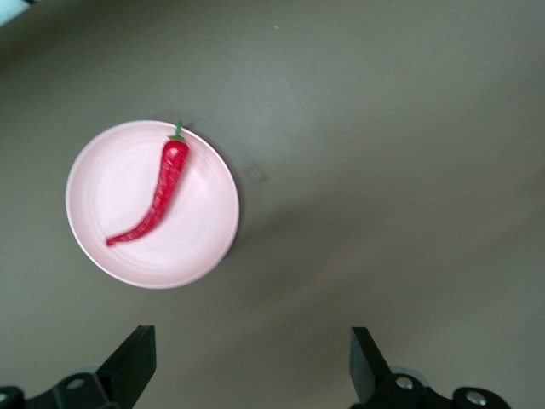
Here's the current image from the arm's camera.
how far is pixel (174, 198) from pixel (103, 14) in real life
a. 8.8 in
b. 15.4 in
a.

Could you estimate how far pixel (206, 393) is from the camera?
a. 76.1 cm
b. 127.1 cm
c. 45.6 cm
c.

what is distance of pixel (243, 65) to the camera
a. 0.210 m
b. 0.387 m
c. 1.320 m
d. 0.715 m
b.

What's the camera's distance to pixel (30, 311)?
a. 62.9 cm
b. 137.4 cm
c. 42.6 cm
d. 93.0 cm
c.

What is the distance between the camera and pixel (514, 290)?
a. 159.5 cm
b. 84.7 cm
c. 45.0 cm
c.

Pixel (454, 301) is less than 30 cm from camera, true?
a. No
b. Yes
a.

